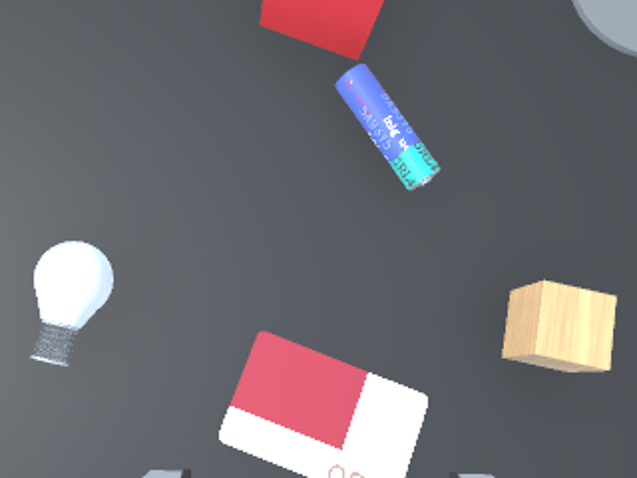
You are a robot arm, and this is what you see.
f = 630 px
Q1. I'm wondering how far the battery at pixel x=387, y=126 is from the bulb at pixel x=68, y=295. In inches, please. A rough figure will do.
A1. Around 7 inches.

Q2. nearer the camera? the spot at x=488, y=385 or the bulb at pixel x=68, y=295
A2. The bulb at pixel x=68, y=295.

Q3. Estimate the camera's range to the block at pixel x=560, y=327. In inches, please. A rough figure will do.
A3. Around 11 inches.

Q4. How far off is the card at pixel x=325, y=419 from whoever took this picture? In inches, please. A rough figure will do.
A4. Around 11 inches.

